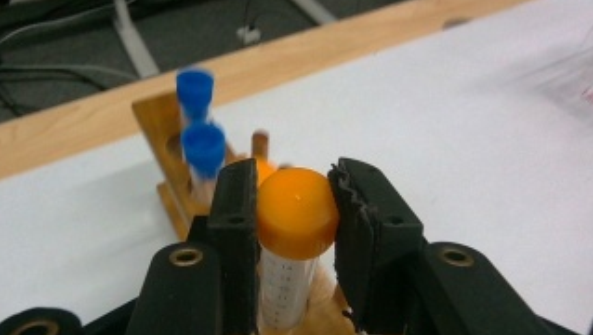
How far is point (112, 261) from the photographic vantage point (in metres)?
0.245

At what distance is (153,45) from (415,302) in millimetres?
1637

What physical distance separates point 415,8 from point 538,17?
0.134 meters

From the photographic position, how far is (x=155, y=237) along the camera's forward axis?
0.259 m

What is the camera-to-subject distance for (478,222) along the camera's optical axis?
28.5cm

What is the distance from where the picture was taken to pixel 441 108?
1.198 ft

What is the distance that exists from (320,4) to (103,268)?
173.8 cm

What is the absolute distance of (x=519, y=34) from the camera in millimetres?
458

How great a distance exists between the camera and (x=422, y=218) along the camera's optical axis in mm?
283

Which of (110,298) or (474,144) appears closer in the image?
(110,298)

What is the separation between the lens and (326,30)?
0.484 metres

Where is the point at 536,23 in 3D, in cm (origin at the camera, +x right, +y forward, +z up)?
(26.3, 47.6, 15.9)

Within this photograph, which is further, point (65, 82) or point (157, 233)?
point (65, 82)

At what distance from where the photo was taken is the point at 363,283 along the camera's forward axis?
0.079 meters

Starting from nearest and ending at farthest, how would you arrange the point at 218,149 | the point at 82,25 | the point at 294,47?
the point at 218,149 → the point at 294,47 → the point at 82,25

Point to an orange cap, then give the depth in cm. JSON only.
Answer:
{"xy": [296, 211], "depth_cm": 9.4}

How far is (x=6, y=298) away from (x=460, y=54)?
436 mm

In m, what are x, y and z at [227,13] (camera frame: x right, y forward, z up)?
(-0.293, 1.706, 0.647)
